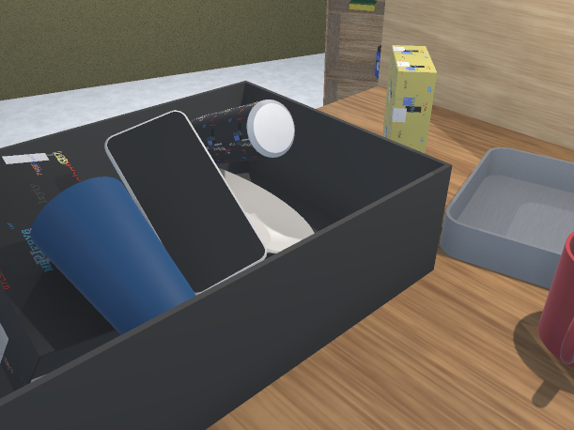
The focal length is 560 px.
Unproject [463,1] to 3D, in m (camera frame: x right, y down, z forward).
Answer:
(0.273, -0.331, 0.855)

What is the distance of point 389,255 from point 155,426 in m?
0.237

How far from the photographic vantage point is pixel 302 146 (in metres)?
0.642

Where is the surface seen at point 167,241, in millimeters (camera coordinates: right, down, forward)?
(-91, 20, 426)

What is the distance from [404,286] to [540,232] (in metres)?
0.195

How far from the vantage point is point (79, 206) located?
366 mm

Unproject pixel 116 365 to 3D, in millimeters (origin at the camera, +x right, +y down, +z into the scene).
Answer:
(-98, 86, 321)

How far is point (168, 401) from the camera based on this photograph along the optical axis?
1.197 ft

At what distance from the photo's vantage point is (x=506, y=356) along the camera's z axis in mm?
463

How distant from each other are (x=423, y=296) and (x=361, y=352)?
0.098 meters

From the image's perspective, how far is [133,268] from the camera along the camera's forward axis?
1.167 ft

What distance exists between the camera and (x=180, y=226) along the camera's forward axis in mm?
431

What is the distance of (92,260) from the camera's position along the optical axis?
0.357m

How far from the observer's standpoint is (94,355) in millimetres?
307

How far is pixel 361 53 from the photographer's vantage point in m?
2.177

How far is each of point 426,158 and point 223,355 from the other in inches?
10.30
